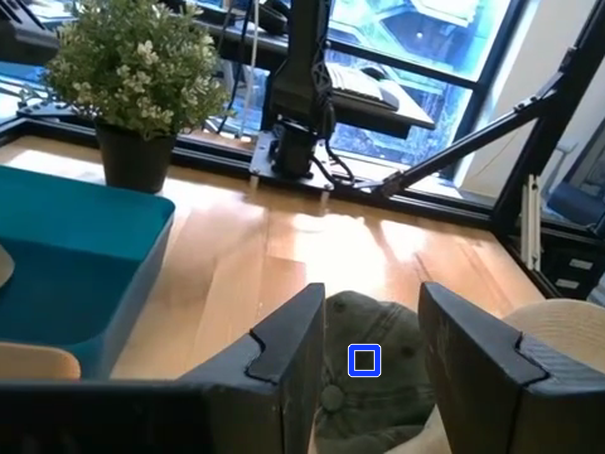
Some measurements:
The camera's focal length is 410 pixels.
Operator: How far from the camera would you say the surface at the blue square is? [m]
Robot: Looking through the camera, the surface at the blue square is about 0.307 m away.
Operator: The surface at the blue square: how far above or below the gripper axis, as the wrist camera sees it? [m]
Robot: The end-effector-frame vertical offset from the gripper line to the surface at the blue square comes out to 0.140 m down.
